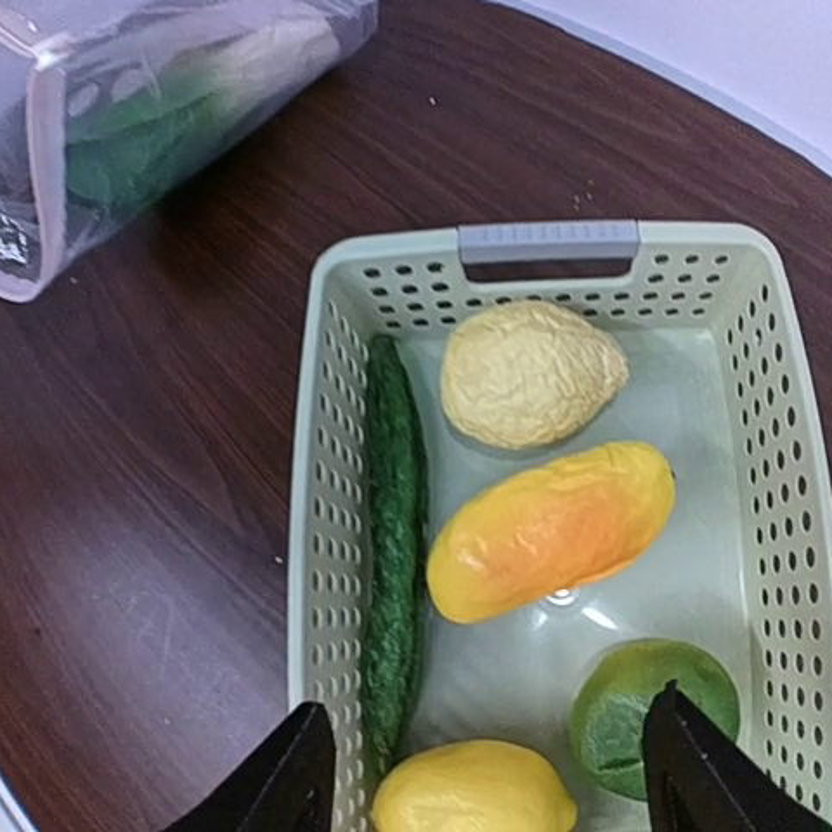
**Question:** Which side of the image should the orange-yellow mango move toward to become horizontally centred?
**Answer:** left

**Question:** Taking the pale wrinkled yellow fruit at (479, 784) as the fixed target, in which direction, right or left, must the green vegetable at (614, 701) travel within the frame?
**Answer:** left

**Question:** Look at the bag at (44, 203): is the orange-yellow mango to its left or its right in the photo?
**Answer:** right

